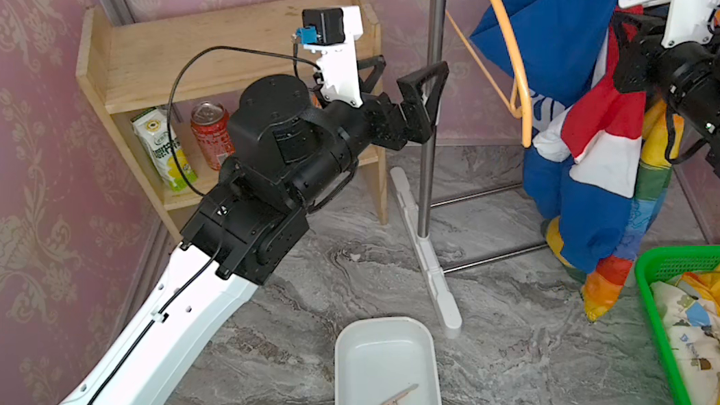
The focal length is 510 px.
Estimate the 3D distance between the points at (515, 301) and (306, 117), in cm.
69.3
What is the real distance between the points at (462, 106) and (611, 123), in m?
0.582
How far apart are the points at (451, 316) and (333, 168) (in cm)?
51.8
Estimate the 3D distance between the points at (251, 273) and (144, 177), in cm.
45.1
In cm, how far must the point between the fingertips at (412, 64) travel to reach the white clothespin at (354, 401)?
57.8
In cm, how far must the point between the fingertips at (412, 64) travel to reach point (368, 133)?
11.2
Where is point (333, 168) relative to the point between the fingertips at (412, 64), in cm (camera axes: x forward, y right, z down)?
-8.5, -7.6, 11.9
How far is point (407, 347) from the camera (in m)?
0.887
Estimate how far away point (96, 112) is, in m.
0.679
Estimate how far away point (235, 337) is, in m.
0.923
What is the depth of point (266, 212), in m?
0.435
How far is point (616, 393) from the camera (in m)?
0.863
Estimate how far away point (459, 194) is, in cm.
108.0
